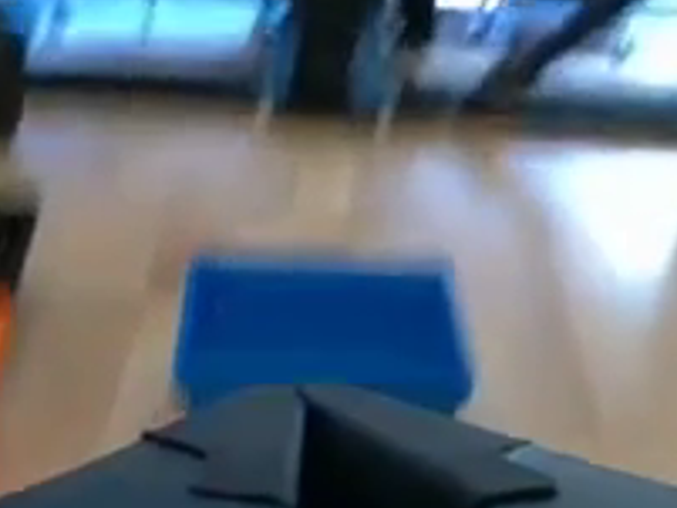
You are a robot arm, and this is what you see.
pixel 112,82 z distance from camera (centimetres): 95.0
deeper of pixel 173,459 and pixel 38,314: pixel 38,314
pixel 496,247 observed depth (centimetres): 78.9
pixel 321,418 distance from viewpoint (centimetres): 9.4
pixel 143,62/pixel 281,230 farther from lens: pixel 143,62
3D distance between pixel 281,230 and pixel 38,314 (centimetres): 19.4
